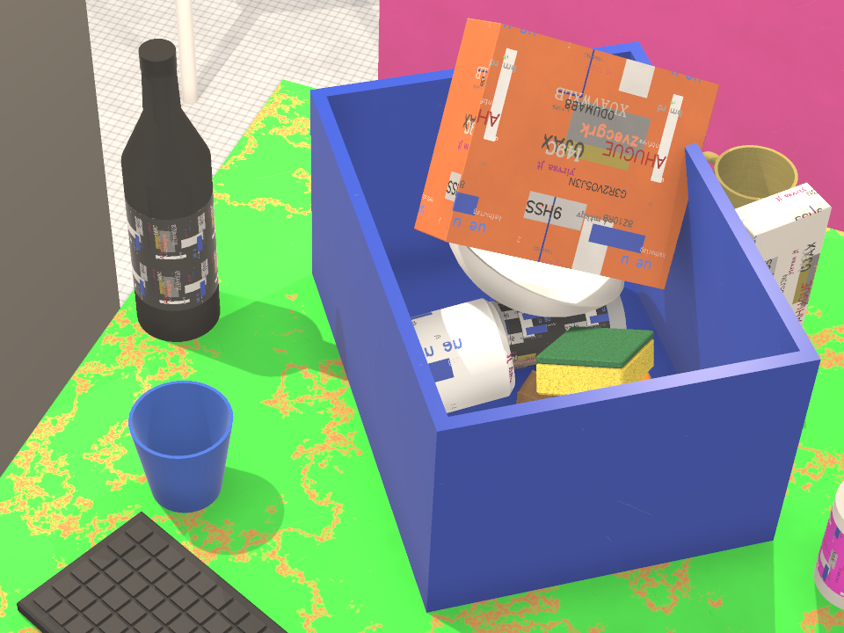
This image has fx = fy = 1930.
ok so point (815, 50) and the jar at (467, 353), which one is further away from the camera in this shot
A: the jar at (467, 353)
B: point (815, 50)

B

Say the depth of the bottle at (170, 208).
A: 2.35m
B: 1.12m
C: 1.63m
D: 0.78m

C

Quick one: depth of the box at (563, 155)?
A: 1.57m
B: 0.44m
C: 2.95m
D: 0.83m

A

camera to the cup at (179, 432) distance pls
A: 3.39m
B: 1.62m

B

